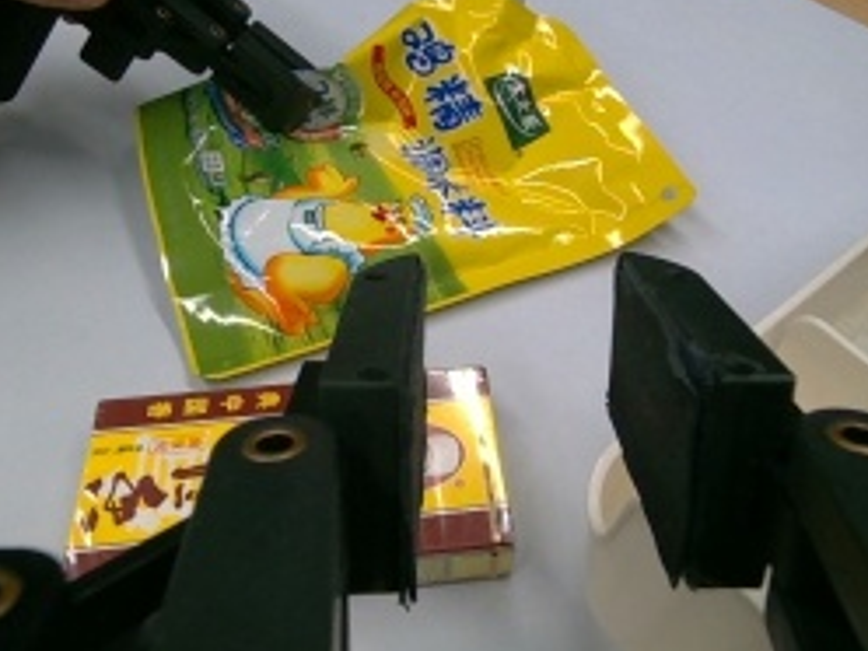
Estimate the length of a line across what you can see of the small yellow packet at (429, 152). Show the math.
True size ≈ 20.2 cm
Opposite edges: (158, 242), (617, 91)
Size in pixels = √((617 - 158)² + (242 - 91)²) = 483 px
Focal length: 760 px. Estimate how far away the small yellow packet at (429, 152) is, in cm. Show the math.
Depth = focal length · true size / size in pixels = 760 · 20.2 / 483 = 31.8 cm
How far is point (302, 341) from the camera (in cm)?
26.4
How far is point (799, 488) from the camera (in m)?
0.070
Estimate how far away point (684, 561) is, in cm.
8.0
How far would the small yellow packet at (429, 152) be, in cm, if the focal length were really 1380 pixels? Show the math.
Depth = focal length · true size / size in pixels = 1380 · 20.2 / 483 = 57.7 cm
